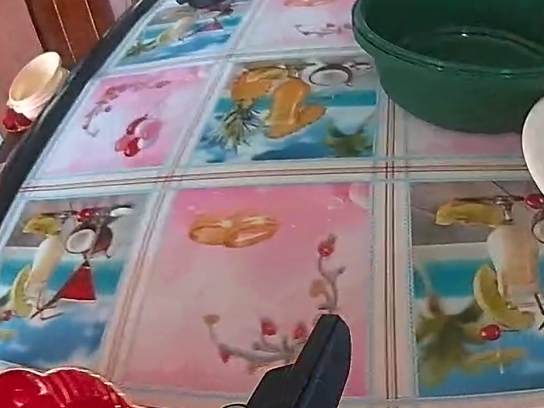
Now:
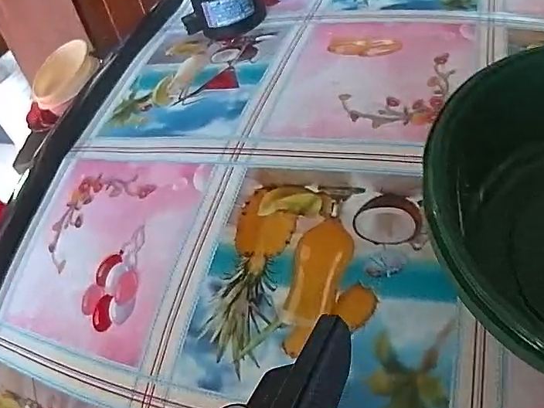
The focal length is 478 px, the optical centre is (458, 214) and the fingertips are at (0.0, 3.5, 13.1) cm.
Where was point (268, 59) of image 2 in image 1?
[242, 14]
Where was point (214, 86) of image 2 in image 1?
[204, 30]
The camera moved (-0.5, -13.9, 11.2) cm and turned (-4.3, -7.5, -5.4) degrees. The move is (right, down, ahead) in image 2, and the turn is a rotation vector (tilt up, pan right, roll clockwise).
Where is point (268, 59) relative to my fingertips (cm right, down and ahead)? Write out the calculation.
Same point in image 1: (242, 14)
Lens distortion: too large to triangulate
Depth ≈ 30.9 cm
Right of the camera ≈ -13.5 cm
Down from the camera ≈ -11.0 cm
Offset = (right, down, depth) - fingertips = (-13.5, -11.0, 30.9) - (0.0, 3.5, 13.1) = (-13.5, -14.5, 17.8) cm
Between the fingers? no
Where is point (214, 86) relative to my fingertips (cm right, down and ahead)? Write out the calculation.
Same point in image 1: (204, 30)
Lens distortion: too large to triangulate
Depth ≈ 29.3 cm
Right of the camera ≈ -17.0 cm
Down from the camera ≈ -9.0 cm
Offset = (right, down, depth) - fingertips = (-17.0, -9.0, 29.3) - (0.0, 3.5, 13.1) = (-17.0, -12.5, 16.2) cm
Between the fingers? no
